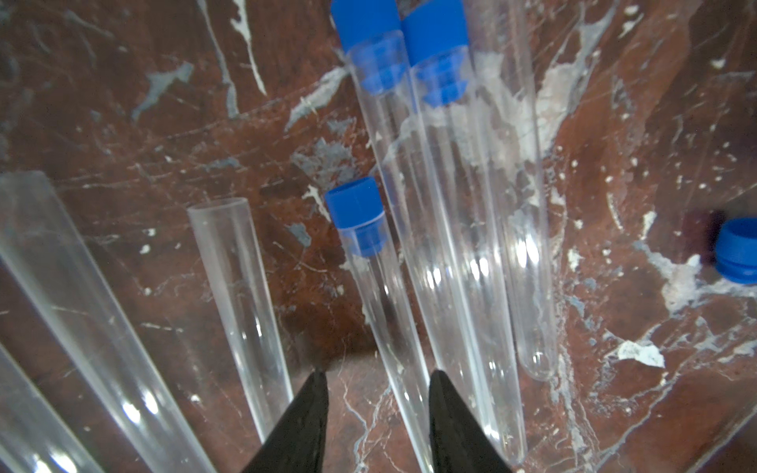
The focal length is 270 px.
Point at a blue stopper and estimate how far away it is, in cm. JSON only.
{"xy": [353, 201], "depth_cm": 7.3}
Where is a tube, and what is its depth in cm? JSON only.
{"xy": [222, 219], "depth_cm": 8.4}
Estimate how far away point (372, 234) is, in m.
0.078
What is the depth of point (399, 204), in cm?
8.6
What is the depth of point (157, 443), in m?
0.108
